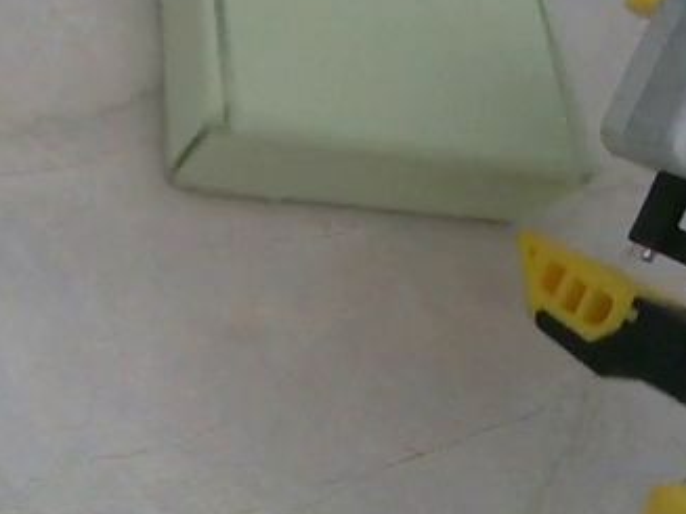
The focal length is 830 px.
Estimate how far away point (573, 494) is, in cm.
29.7
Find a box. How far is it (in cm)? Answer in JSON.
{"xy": [359, 53], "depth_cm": 27.0}
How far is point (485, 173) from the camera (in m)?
0.28
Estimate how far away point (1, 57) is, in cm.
26.4
